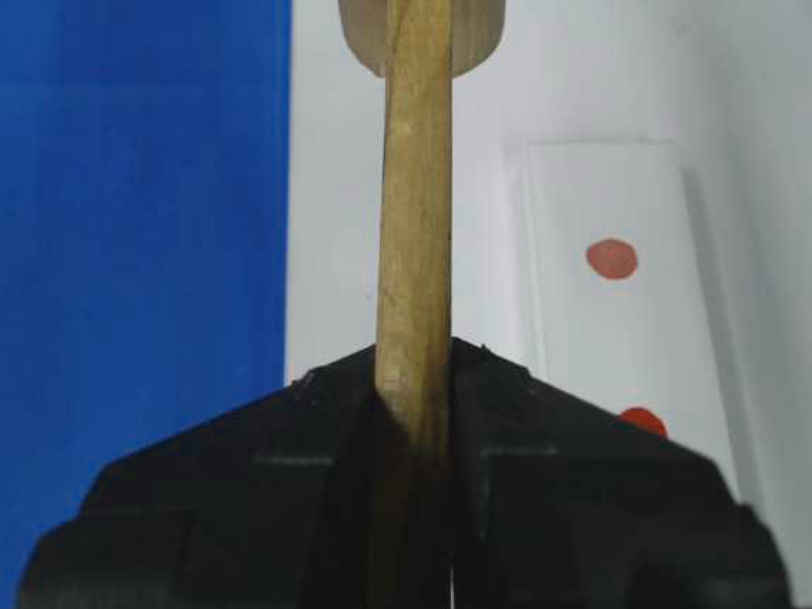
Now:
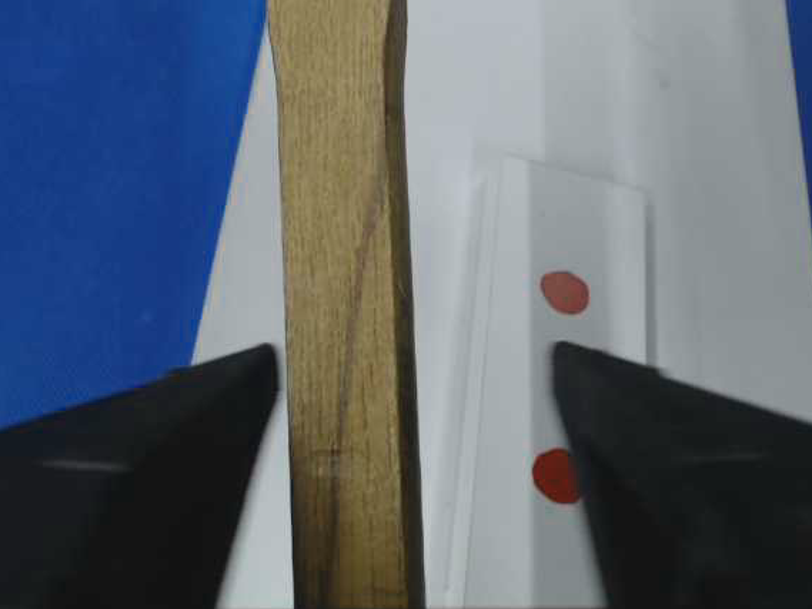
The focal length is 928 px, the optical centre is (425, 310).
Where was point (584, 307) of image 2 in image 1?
[633, 269]
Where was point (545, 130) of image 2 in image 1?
[571, 109]
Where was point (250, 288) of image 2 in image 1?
[321, 323]
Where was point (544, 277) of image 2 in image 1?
[589, 249]
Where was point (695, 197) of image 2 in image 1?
[734, 135]
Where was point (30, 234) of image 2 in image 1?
[127, 319]
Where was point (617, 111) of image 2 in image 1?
[639, 73]
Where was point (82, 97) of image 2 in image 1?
[147, 190]
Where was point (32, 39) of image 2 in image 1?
[97, 150]
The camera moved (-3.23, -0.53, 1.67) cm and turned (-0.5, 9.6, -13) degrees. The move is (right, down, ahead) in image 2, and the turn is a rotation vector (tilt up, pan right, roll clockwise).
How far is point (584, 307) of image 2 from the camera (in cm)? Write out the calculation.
Match in image 1: (633, 269)
Lens distortion: small
Corrected for the turn = (633, 269) rotated by (0.5, -9.6, 13) degrees = (480, 291)
Shift in x = 480 - 584 = -104 px
Pixels from centre = 480 - 425 = 55 px
Depth = (focal length · move right - pixels from centre · move ahead) / shift = (928 · (-3.23) - 55 · 1.67) / (-104) = (-2997.44 - 91.85) / (-104) = -3089.29 / (-104) = 29.7 cm
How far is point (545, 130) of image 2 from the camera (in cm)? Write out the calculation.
Match in image 1: (571, 109)
Lens distortion: small
Corrected for the turn = (571, 109) rotated by (0.5, -9.6, 13) degrees = (457, 124)
Shift in x = 457 - 545 = -88 px
Pixels from centre = 457 - 425 = 32 px
Depth = (focal length · move right - pixels from centre · move ahead) / shift = (928 · (-3.23) - 32 · 1.67) / (-88) = (-2997.44 - 53.44) / (-88) = -3050.88 / (-88) = 34.7 cm
